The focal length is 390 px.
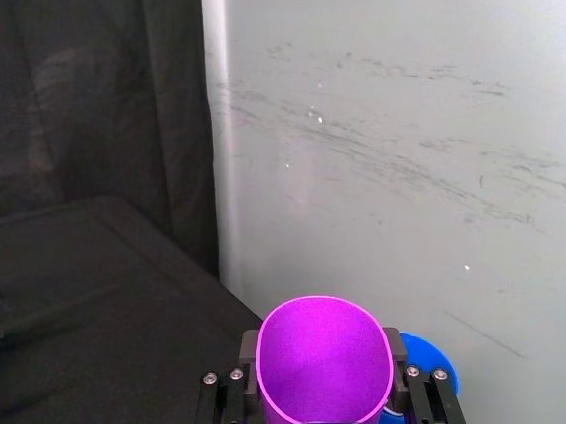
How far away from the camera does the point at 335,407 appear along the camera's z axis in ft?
0.561

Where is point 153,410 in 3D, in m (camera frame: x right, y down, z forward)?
(-0.127, 0.195, 0.376)

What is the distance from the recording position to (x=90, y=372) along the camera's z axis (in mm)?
414

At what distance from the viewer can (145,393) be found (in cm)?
39.4

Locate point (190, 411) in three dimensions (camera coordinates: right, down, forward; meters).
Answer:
(-0.091, 0.196, 0.376)

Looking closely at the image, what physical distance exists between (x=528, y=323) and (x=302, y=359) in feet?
1.499

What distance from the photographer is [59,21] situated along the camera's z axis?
2.105 feet

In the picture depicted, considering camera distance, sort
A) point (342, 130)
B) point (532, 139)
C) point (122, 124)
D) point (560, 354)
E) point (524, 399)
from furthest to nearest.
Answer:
point (122, 124) → point (342, 130) → point (524, 399) → point (560, 354) → point (532, 139)

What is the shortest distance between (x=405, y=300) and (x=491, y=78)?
0.369m

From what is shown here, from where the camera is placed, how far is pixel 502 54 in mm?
439

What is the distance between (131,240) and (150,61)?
344 mm

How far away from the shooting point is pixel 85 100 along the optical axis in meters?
0.709

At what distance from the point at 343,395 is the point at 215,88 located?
87.5cm

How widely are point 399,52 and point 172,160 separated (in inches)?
20.33

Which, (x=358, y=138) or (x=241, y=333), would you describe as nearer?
(x=241, y=333)

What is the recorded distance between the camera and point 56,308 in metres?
0.498

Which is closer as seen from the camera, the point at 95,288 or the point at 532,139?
the point at 532,139

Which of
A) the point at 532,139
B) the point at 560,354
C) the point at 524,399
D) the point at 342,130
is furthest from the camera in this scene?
the point at 342,130

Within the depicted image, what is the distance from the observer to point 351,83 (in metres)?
0.621

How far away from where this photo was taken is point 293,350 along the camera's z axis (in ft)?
0.549

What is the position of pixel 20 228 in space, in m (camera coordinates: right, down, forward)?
(-0.450, 0.029, 0.670)

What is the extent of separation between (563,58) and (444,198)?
0.700 ft

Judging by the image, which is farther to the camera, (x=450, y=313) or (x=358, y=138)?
(x=358, y=138)
